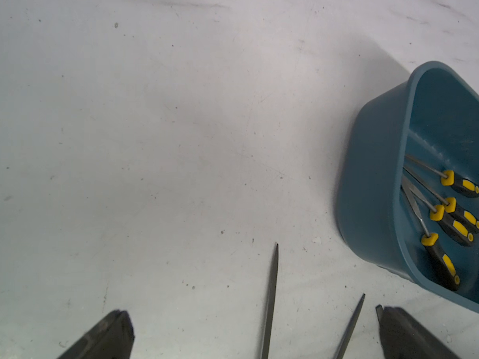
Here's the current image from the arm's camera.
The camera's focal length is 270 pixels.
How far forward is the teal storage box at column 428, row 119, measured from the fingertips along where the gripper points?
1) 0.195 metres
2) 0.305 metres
1) 0.195 metres
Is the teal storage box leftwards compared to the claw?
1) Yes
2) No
2) No
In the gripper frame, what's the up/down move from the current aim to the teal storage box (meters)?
0.009 metres up
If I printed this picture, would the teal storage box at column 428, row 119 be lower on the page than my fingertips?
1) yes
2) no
2) no
